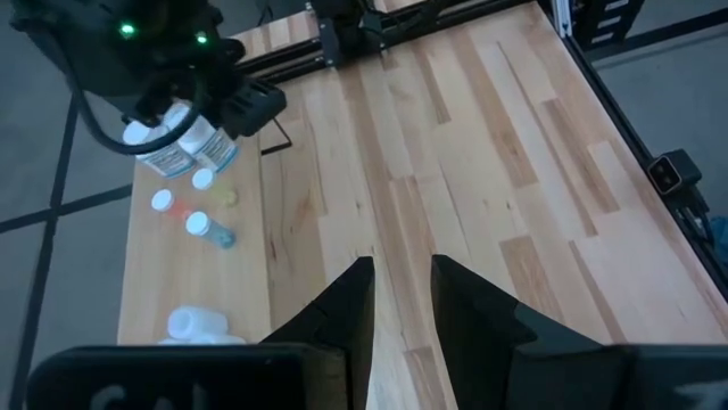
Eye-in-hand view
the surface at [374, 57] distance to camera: 0.735 meters
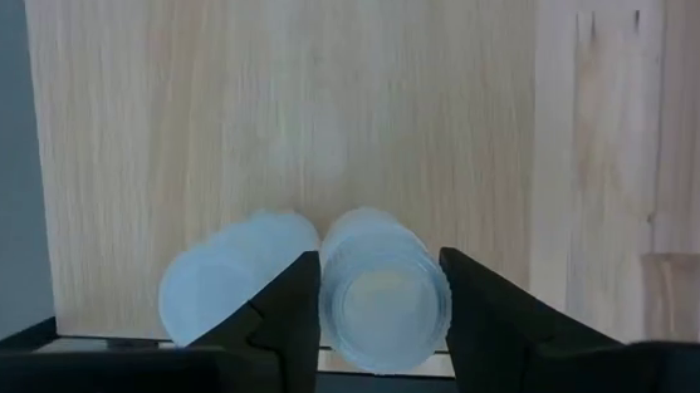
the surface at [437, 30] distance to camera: 0.144 meters
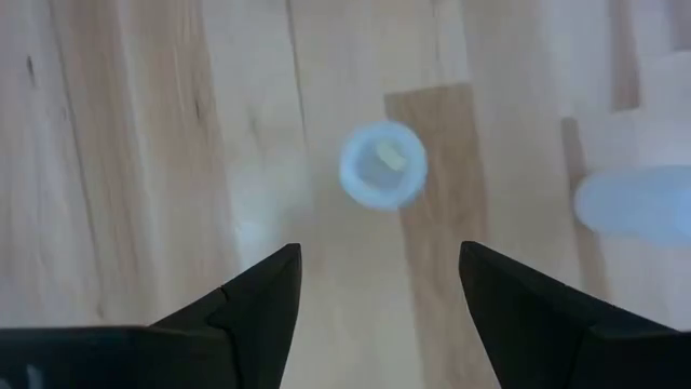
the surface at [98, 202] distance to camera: 0.185 meters
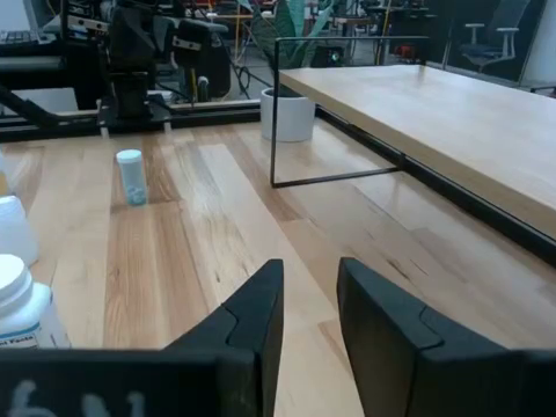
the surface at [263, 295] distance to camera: 0.079 meters
